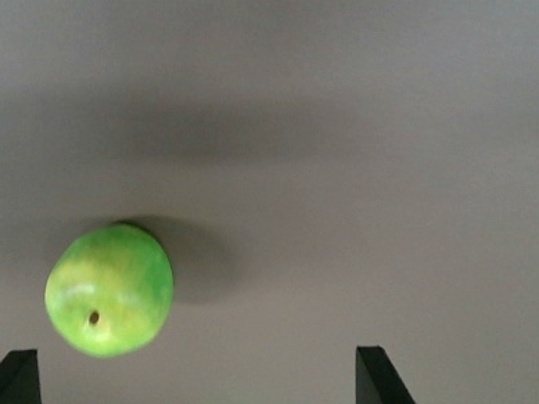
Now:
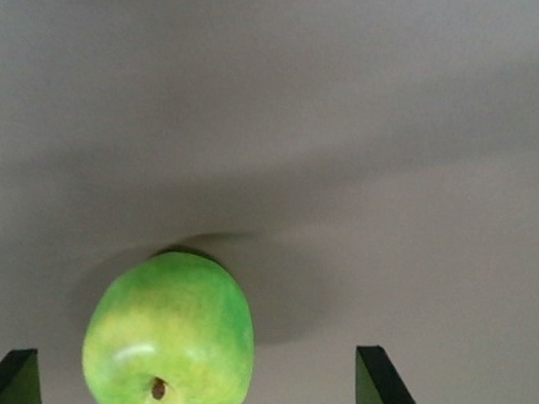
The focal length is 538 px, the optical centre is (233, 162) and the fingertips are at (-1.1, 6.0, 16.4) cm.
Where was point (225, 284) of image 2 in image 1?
[154, 252]
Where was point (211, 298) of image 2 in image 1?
[140, 261]
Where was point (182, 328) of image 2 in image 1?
[114, 279]
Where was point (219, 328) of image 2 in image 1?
[141, 282]
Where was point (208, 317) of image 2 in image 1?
[134, 273]
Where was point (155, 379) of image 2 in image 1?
[92, 310]
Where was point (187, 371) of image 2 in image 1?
[113, 307]
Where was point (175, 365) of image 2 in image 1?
[105, 303]
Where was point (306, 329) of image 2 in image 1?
[224, 295]
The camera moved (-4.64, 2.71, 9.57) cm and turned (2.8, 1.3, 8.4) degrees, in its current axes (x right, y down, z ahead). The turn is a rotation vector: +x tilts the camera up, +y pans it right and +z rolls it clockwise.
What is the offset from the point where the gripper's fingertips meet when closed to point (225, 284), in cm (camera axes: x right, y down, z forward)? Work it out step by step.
In image 1: (154, 252)
Lens distortion: small
With the camera's turn undone = (154, 252) rotated by (-2.8, -1.3, -8.4) degrees = (157, 291)
Disparity in x = 157 - 225 = -68 px
Pixels from centre = 157 - 233 = -76 px
Depth = (focal length * move right - pixels from centre * move ahead) / disparity = (538 * (-4.64) - (-76) * 9.57) / (-68) = (-2496.32 - (-727.32)) / (-68) = -1769 / (-68) = 26.0 cm
Right of the camera = (x - centre x) * depth / focal length = (225 - 233) * 26.0 / 538 = -0.4 cm
Down from the camera = (y - centre y) * depth / focal length = (284 - 162) * 26.0 / 538 = 5.9 cm
From the fingertips = (right, down, depth) - fingertips = (-0.4, 5.9, 26.0) - (-1.1, 6.0, 16.4) = (0.7, -0.1, 9.6) cm
If I closed now, would that point be between the fingertips? no
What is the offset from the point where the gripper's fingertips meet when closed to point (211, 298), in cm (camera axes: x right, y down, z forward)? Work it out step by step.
In image 1: (140, 261)
Lens distortion: small
With the camera's turn undone = (140, 261) rotated by (-2.8, -1.3, -8.4) degrees = (144, 302)
Disparity in x = 144 - 211 = -67 px
Pixels from centre = 144 - 233 = -89 px
Depth = (focal length * move right - pixels from centre * move ahead) / disparity = (538 * (-4.64) - (-89) * 9.57) / (-67) = (-2496.32 - (-851.73)) / (-67) = -1644.59 / (-67) = 24.5 cm
Right of the camera = (x - centre x) * depth / focal length = (211 - 233) * 24.5 / 538 = -1.0 cm
Down from the camera = (y - centre y) * depth / focal length = (298 - 162) * 24.5 / 538 = 6.2 cm
From the fingertips = (right, down, depth) - fingertips = (-1.0, 6.2, 24.5) - (-1.1, 6.0, 16.4) = (0.1, 0.2, 8.1) cm
If I closed now, would that point be between the fingertips? no
